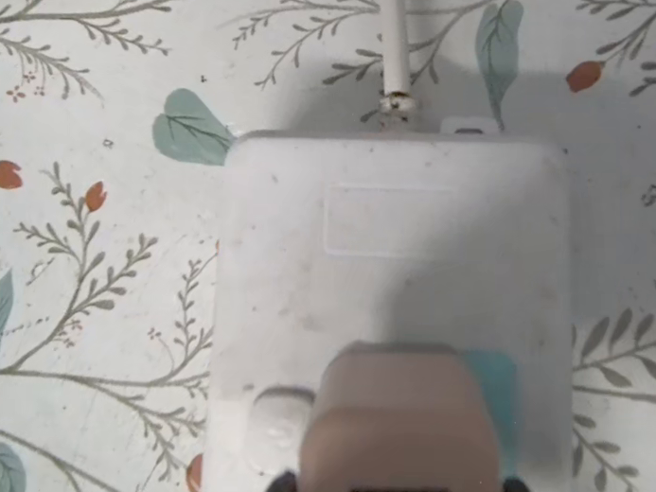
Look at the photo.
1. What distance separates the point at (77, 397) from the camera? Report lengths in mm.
187 millimeters
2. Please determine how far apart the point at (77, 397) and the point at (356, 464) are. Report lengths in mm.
125 millimeters
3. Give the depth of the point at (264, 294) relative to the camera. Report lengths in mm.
145 millimeters
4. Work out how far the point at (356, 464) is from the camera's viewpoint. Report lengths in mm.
84 millimeters
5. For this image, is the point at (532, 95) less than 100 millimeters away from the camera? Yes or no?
No
